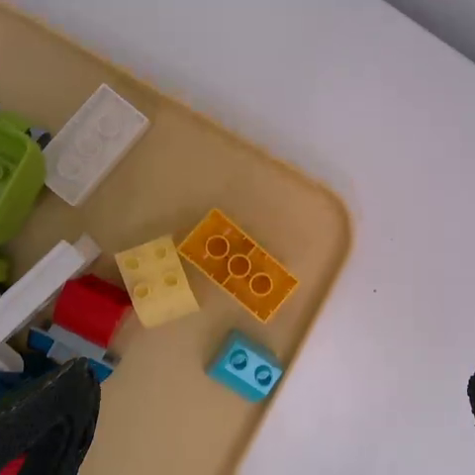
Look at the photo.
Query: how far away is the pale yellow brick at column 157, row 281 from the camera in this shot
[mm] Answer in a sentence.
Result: The pale yellow brick at column 157, row 281 appears at a camera distance of 213 millimeters.
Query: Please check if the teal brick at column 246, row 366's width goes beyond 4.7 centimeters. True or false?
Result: False.
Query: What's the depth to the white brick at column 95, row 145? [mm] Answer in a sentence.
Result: In camera coordinates, the white brick at column 95, row 145 has a depth of 218 millimeters.
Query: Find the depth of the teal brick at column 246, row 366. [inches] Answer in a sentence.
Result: From the lens, the teal brick at column 246, row 366 is about 8.3 inches away.
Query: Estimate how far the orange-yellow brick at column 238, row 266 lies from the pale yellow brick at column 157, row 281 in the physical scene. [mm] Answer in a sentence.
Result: Measured point to point, the pale yellow brick at column 157, row 281 and the orange-yellow brick at column 238, row 266 are 45 millimeters apart.
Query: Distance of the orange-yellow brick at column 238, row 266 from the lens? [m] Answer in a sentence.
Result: From where the picture was taken, the orange-yellow brick at column 238, row 266 is about 0.220 meters away.
